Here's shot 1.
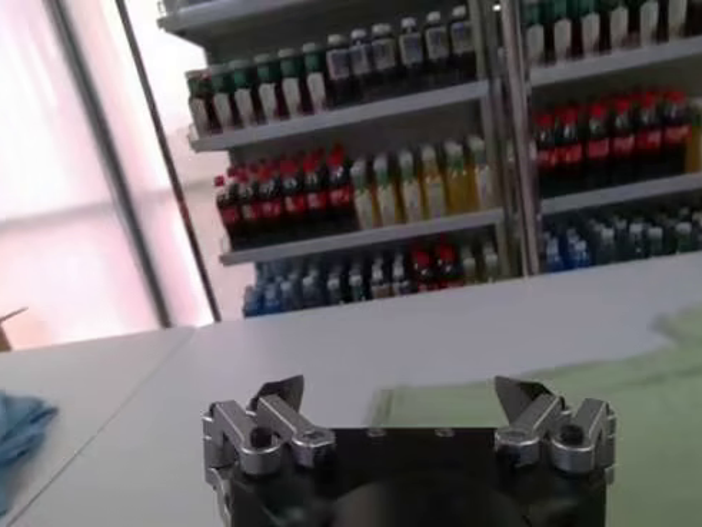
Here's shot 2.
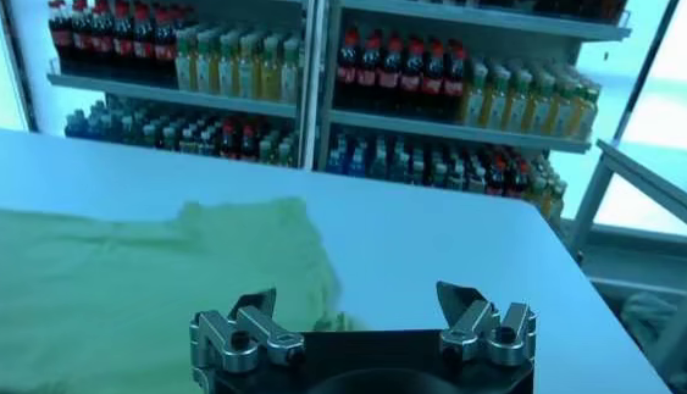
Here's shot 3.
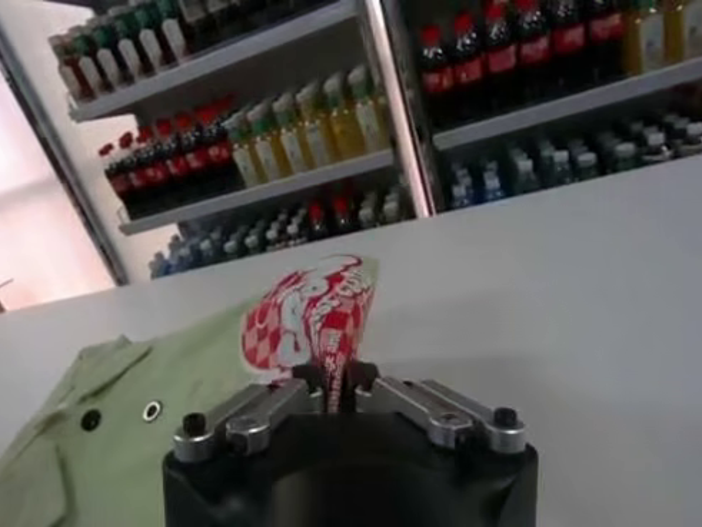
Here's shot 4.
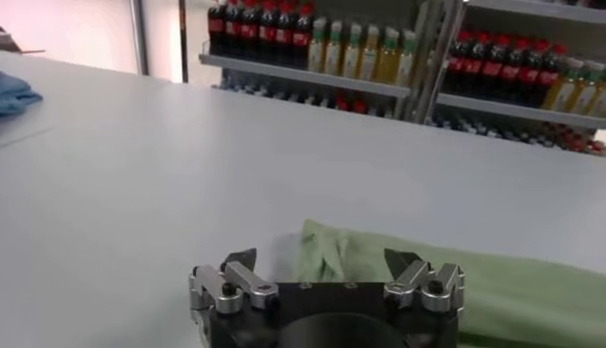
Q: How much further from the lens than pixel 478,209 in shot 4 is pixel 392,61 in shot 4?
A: 0.86 metres
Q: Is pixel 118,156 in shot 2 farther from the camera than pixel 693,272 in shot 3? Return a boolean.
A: true
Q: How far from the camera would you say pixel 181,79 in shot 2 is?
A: 1.38 metres
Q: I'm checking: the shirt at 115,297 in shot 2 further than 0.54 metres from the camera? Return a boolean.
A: false
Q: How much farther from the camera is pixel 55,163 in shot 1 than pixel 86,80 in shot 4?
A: 1.54 metres
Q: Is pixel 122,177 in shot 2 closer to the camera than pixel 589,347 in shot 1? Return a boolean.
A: false
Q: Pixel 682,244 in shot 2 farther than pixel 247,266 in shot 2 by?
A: 1.68 metres
